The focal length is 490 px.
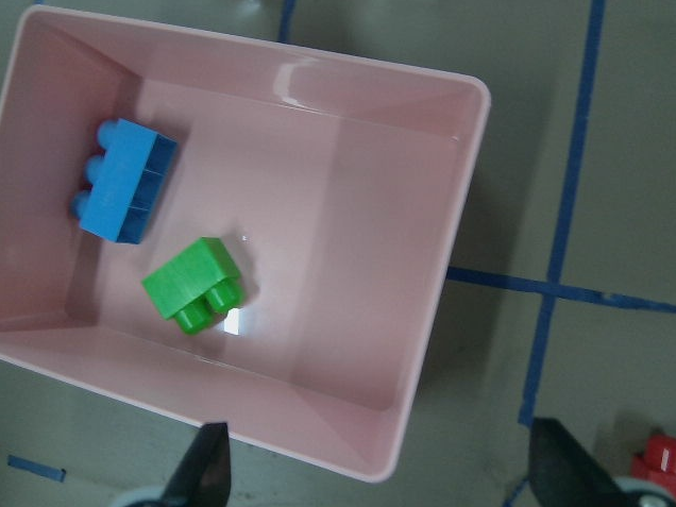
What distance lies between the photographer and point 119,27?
0.318 m

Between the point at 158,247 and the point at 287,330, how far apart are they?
0.128 m

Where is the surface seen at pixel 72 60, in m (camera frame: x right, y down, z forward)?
(-0.198, -0.145, 0.367)

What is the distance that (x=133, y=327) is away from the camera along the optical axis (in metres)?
0.412

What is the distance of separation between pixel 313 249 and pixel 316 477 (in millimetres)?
185

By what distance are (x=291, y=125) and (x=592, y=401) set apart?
12.25 inches

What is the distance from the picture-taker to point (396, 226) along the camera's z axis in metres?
0.375

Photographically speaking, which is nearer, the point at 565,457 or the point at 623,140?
the point at 565,457

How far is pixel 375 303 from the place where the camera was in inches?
14.83

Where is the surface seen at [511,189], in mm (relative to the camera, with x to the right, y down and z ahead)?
(132, -48, 370)

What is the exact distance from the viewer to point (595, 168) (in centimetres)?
36.1

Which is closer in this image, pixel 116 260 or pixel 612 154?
pixel 612 154

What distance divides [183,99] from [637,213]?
366 mm

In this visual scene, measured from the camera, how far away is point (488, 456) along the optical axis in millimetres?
374

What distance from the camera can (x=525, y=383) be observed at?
37.0cm

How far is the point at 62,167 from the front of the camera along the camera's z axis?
38.5cm

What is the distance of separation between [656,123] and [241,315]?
344 millimetres

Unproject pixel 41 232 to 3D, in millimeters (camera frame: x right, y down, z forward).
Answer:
(-229, -16, 381)

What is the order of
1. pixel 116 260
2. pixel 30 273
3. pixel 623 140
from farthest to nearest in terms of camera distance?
pixel 116 260
pixel 30 273
pixel 623 140

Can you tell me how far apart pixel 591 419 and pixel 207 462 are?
333 mm

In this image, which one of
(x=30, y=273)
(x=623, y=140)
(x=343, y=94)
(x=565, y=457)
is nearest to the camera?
(x=565, y=457)

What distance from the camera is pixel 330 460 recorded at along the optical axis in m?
0.278
